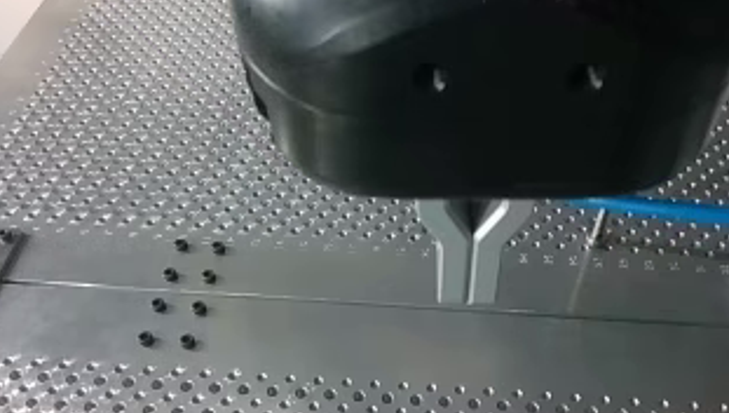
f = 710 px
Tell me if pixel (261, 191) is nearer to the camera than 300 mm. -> No
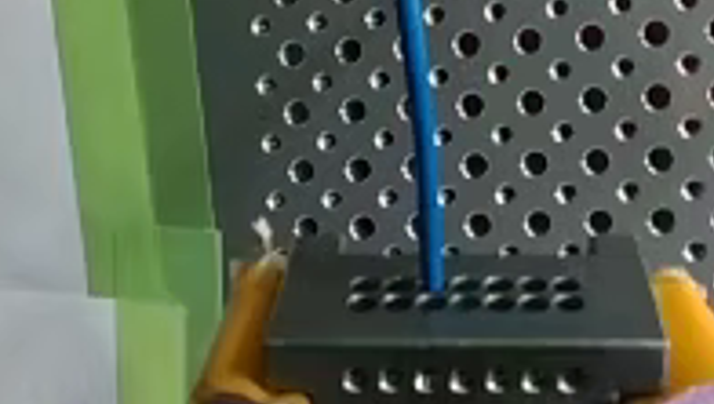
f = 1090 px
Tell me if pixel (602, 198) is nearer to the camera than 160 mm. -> No
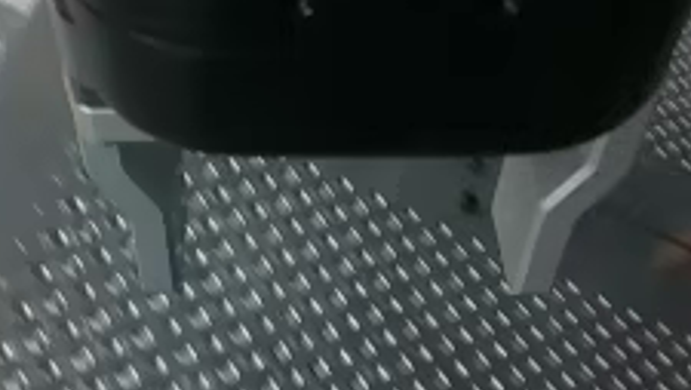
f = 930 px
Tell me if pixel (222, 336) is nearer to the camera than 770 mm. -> Yes
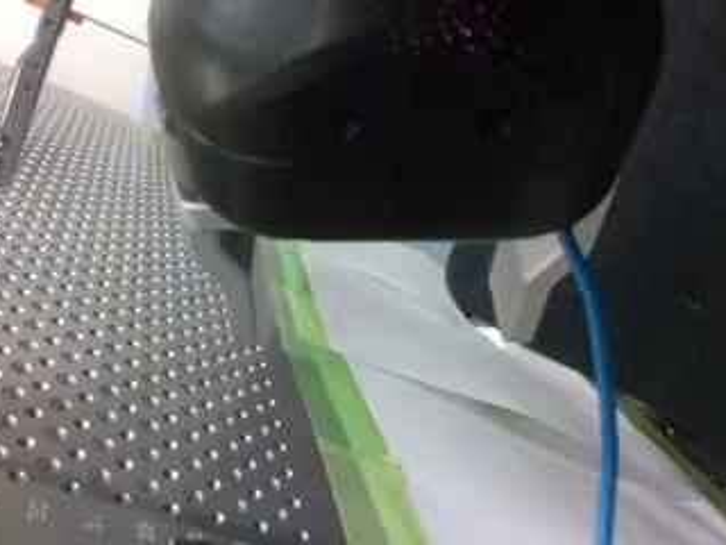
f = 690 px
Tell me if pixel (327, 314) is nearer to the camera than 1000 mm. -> Yes
